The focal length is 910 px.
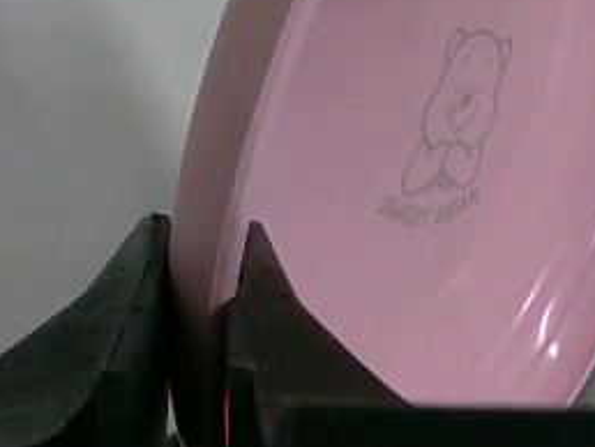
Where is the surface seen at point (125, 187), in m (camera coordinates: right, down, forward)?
(-0.070, -0.015, 0.368)

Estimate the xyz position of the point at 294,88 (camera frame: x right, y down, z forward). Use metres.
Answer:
(-0.001, -0.021, 0.141)

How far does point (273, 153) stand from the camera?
5.60 inches

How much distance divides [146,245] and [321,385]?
51mm

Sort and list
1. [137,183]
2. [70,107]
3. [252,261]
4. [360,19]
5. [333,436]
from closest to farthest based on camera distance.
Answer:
1. [333,436]
2. [252,261]
3. [360,19]
4. [70,107]
5. [137,183]

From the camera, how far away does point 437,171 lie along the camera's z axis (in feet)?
0.627

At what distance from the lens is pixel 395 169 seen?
179 mm

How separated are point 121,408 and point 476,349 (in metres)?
0.156

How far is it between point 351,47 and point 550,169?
91 mm

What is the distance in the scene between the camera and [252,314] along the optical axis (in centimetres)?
10.1

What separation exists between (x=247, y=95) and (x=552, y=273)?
0.500 feet

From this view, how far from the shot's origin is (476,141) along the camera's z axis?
0.199 m

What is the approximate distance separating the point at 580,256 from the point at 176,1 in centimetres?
22.3

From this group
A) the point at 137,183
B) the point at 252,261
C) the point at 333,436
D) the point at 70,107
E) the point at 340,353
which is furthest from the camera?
the point at 137,183

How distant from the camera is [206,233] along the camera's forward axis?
0.108 m

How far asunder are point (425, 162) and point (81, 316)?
4.05 inches

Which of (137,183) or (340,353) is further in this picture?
(137,183)

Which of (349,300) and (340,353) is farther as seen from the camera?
(349,300)

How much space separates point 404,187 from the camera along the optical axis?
0.184m

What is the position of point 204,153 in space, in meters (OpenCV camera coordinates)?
(-0.011, -0.008, 0.108)

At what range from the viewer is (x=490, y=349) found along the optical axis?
22.3cm

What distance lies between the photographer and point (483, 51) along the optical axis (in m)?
0.187
